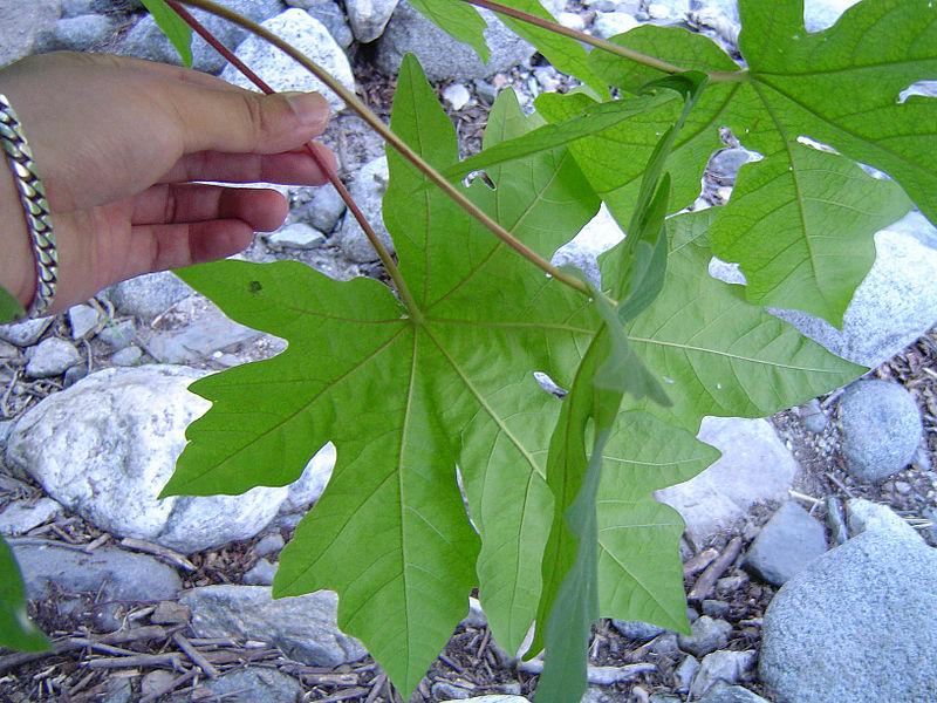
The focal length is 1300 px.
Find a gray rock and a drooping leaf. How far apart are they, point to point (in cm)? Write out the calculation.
Gray rock: pixel (131, 459), depth ~ 87.9 cm
Drooping leaf: pixel (401, 390), depth ~ 62.7 cm
Offset in the image plane ~ 20.2 cm
Depth offset = 87.9 - 62.7 = 25.2 cm
Total distance = sqrt(offset in the image plane**2 + depth offset**2) = sqrt(20.2**2 + 25.2**2) = 32.3 cm
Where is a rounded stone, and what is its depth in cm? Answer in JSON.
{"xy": [879, 429], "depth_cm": 100.0}
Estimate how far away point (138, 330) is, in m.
1.007
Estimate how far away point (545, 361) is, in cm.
61.9
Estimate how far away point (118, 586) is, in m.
0.859
